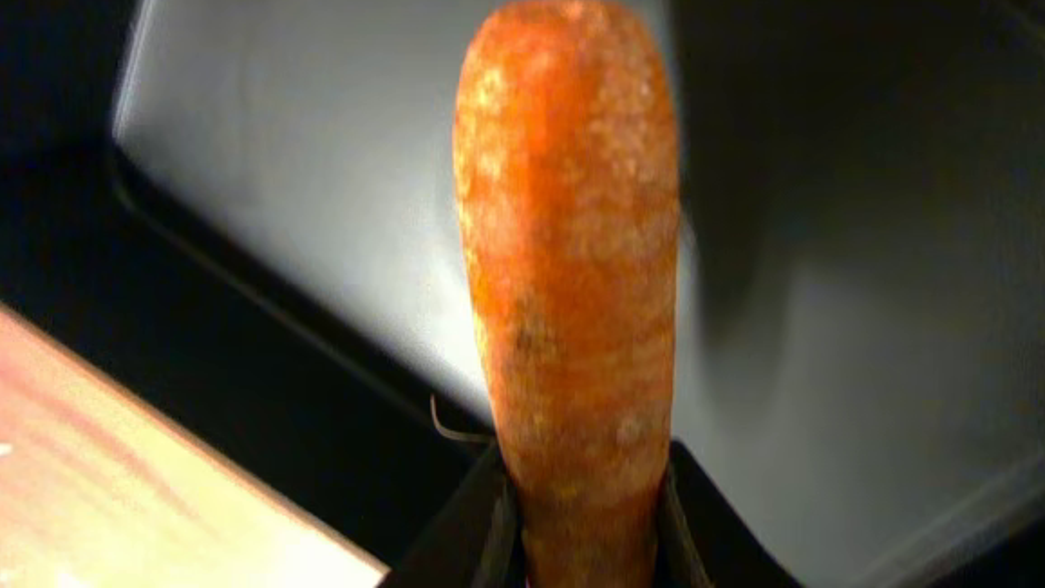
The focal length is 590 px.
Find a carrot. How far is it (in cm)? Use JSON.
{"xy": [564, 116], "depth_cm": 6.9}
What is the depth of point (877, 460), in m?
0.15
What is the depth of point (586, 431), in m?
0.07
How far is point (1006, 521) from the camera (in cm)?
14.5
